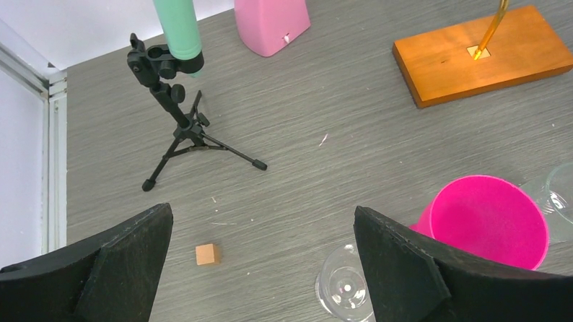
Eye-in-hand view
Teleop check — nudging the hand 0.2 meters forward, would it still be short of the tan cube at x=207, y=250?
No
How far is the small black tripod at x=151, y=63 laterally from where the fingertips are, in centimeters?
11.2 centimeters left
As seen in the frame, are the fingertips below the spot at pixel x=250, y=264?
No
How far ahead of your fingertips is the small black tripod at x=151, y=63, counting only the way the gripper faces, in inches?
Roughly 8.0 inches
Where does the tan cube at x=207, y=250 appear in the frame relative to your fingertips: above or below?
Below
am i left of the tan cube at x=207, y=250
No
